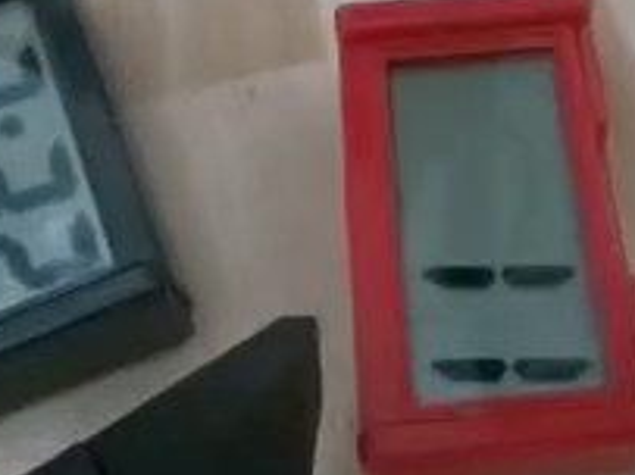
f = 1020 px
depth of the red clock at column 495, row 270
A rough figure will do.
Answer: Around 12 cm.
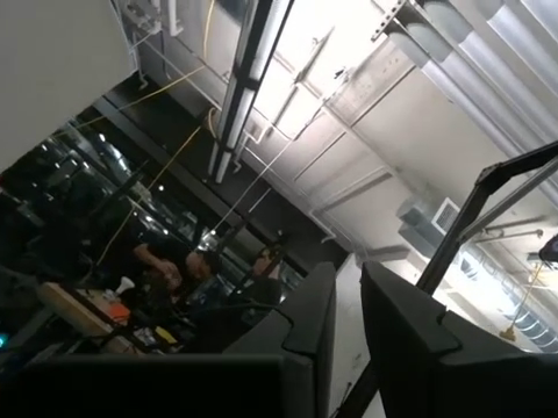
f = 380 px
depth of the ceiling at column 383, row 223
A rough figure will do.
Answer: Around 370 cm.
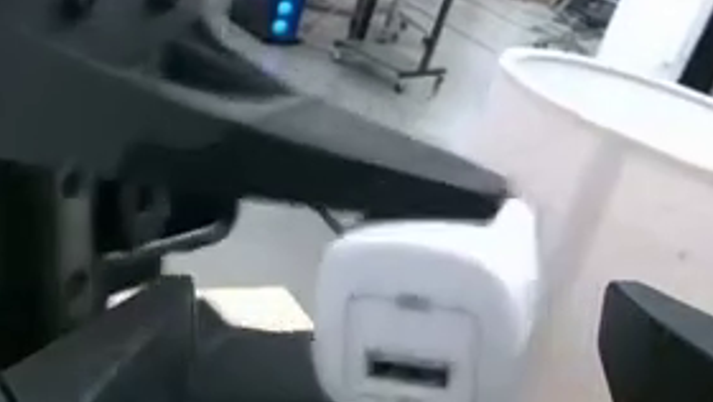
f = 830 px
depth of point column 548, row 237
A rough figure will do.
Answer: Around 30 cm.
